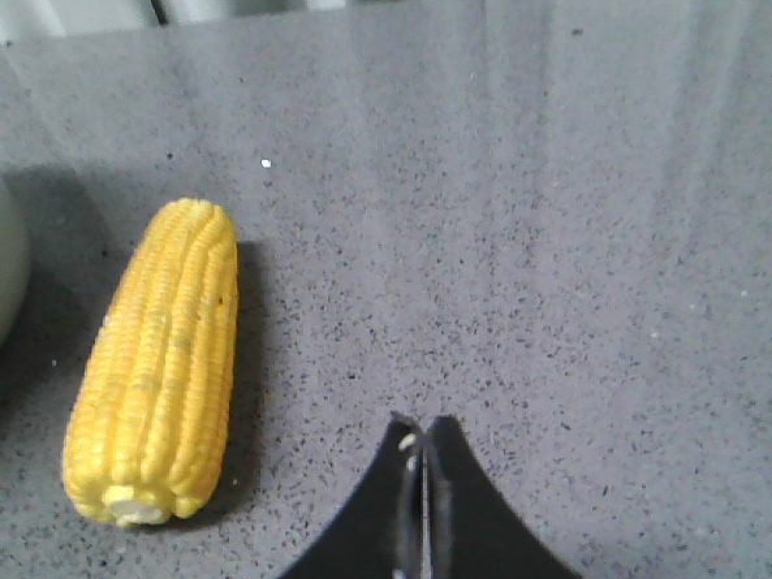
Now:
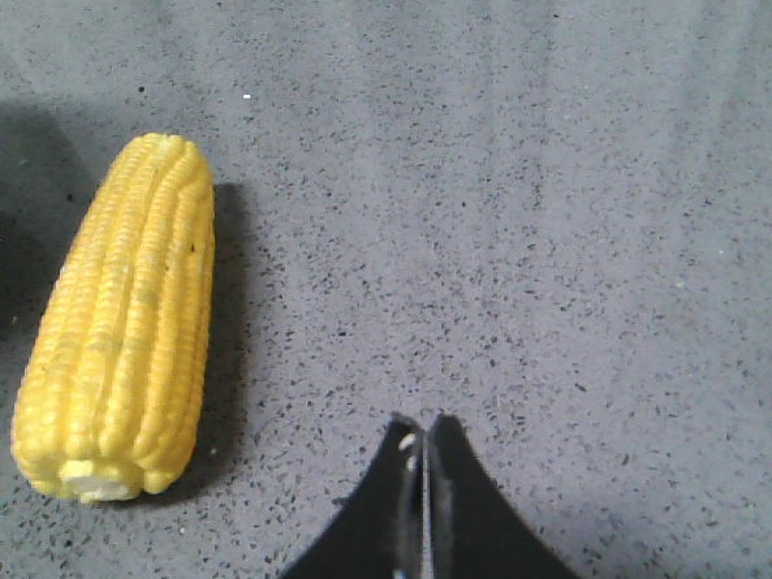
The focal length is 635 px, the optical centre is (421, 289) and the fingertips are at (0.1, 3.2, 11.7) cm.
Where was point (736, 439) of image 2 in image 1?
[703, 472]
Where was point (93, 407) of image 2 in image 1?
[136, 439]
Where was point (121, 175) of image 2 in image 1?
[158, 235]
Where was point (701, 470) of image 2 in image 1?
[671, 500]
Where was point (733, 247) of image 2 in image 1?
[703, 302]
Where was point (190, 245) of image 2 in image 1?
[218, 297]
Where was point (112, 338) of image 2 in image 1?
[152, 378]
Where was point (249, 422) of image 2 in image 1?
[267, 455]
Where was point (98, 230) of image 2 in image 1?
[139, 285]
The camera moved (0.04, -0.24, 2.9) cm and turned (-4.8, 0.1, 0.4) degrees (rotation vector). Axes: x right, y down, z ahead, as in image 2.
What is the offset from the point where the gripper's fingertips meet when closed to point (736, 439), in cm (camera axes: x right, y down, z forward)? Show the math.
In image 1: (703, 472)
Lens distortion: small
Without the rotation = (703, 472) rotated by (4.8, -0.1, -0.4) degrees = (697, 414)
Shift in x = 697 - 736 = -39 px
Pixels from centre = 697 - 421 = 276 px
Depth = (focal length * move right - pixels from centre * move ahead) / shift = (635 * 0.04 - 276 * 2.9) / (-39) = (25.4 - 800.4) / (-39) = -775 / (-39) = 19.9 cm
Right of the camera ~ 9.7 cm
Down from the camera ~ 4.6 cm
Offset = (right, down, depth) - fingertips = (9.7, 4.6, 19.9) - (0.1, 3.2, 11.7) = (9.6, 1.4, 8.2) cm
Is that point where the fingertips would close? no
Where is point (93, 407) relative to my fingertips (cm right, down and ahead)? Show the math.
In image 1: (136, 439)
Lens distortion: small
Without the rotation = (136, 439) rotated by (4.8, -0.1, -0.4) degrees = (140, 386)
Shift in x = 140 - 93 = 47 px
Pixels from centre = 140 - 421 = -281 px
Depth = (focal length * move right - pixels from centre * move ahead) / shift = (635 * 0.04 - (-281) * 2.9) / 47 = (25.4 - (-814.9)) / 47 = 840.3 / 47 = 17.9 cm
Right of the camera = (x - centre x) * depth / focal length = (93 - 421) * 17.9 / 635 = -9.2 cm
Down from the camera = (y - centre y) * depth / focal length = (407 - 289) * 17.9 / 635 = 3.3 cm
Offset = (right, down, depth) - fingertips = (-9.2, 3.3, 17.9) - (0.1, 3.2, 11.7) = (-9.3, 0.1, 6.2) cm
Is that point where the fingertips would close? no
